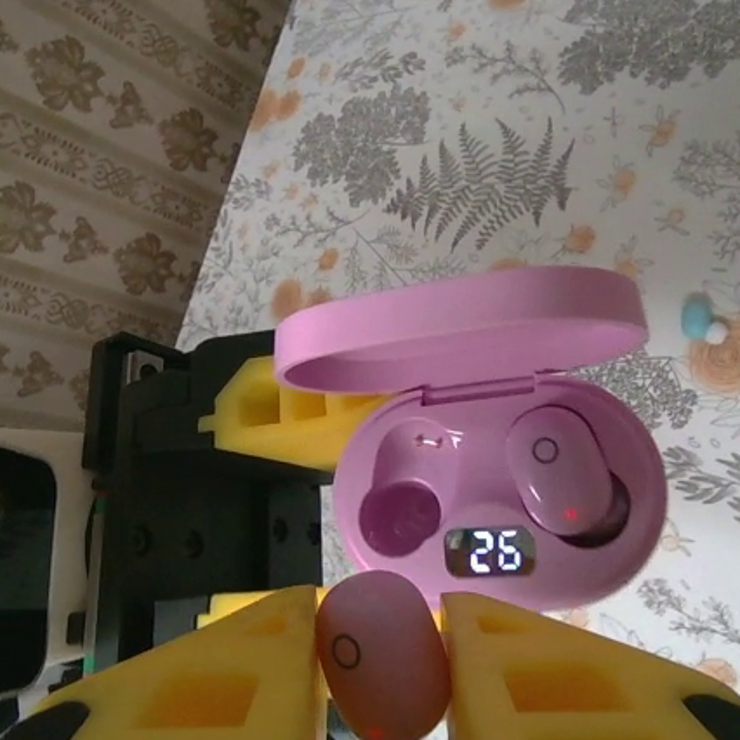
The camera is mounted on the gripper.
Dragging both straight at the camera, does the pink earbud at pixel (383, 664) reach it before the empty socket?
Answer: yes
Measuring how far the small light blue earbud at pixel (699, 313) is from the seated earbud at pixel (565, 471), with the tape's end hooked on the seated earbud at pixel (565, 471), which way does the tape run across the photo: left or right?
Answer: right
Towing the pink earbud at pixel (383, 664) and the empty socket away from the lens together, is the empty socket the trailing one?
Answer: no
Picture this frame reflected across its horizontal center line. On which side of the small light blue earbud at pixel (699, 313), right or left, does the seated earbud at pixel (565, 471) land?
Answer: left
